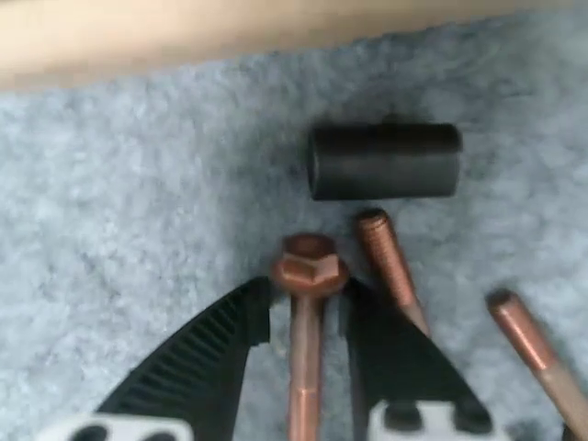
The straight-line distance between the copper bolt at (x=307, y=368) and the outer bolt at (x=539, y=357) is 2.8 inches.
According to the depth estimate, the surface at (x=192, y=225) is 4.5 inches from the camera.
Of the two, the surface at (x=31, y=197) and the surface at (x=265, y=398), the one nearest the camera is the surface at (x=31, y=197).
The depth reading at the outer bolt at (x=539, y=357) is 4.9 inches.
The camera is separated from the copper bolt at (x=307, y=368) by 4.8 inches.
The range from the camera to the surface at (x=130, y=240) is 4.6 inches.
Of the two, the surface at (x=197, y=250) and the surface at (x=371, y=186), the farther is the surface at (x=197, y=250).
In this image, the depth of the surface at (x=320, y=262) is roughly 4.1 inches.
